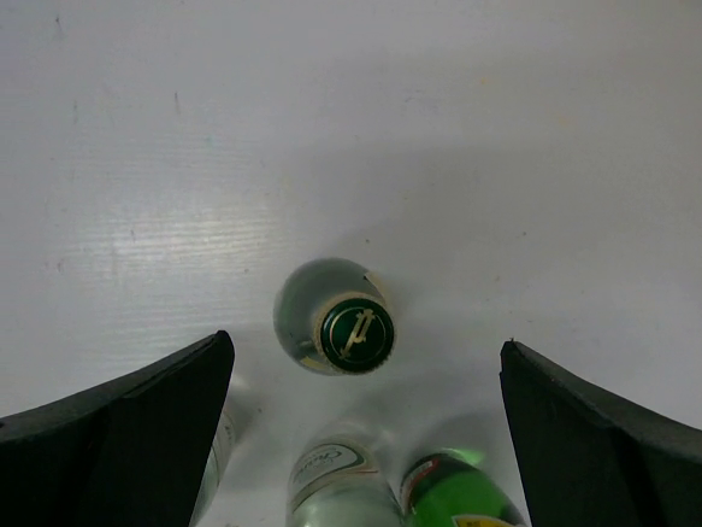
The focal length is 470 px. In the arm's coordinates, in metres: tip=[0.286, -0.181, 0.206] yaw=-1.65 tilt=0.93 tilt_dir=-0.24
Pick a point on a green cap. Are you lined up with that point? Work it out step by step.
Green cap: at (354, 337)
Going straight down, the gripper lands at: (361, 346)
Gap right in the picture ≈ -0.002 m
Gap up in the picture ≈ 0.003 m
Picture right, in the arm's axes = (cos(yaw), sin(yaw)) = (cos(-1.65), sin(-1.65)) = (-0.079, -0.997)
Picture up, in the arm's axes = (-sin(yaw), cos(yaw)) = (0.997, -0.079)
Move = gap right × picture right + gap up × picture up = -0.002 × (-0.079, -0.997) + 0.003 × (0.997, -0.079) = (0.003, 0.002) m
New position = tip + move = (0.286, -0.181) + (0.003, 0.002) = (0.289, -0.179) m
Distance to move = √(0.003² + 0.002²) = 0.004 m
Lined up (within 0.02 m)? 0.004 < 0.02, so yes
